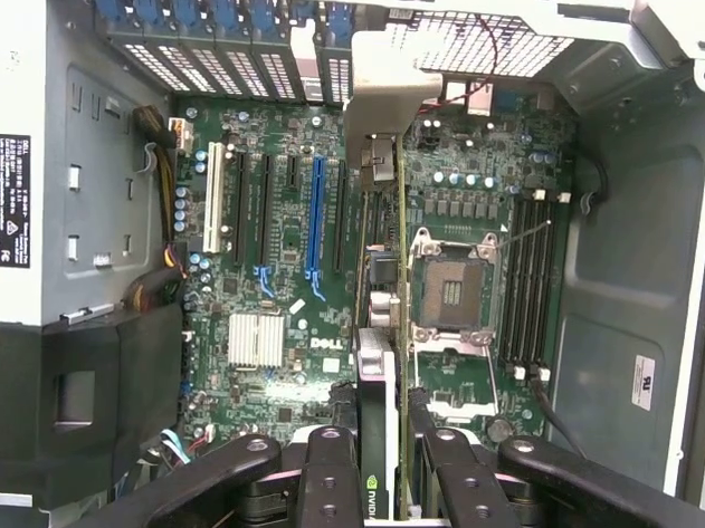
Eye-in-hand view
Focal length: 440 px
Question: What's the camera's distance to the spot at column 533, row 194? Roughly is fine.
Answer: 343 mm.

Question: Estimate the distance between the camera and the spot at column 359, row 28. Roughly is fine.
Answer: 240 mm.

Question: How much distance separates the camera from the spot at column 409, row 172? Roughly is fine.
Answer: 357 mm.

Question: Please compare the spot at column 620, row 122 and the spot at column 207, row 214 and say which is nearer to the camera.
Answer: The spot at column 620, row 122.

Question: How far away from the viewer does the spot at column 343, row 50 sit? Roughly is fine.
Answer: 247 mm.

